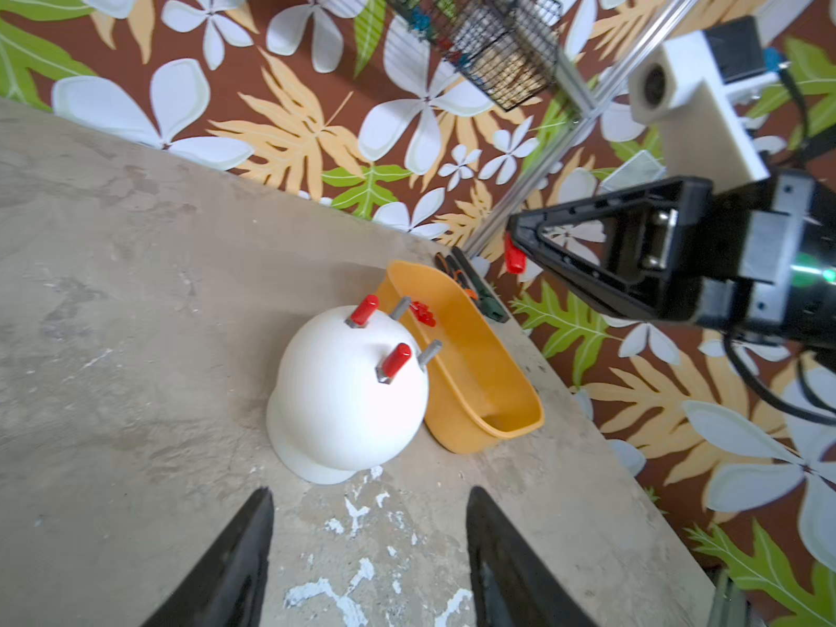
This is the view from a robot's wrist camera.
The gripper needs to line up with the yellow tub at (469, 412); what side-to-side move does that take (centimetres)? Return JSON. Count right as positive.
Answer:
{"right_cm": 9.2}
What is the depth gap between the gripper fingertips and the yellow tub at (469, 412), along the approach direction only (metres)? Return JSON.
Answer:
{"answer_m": 0.198}
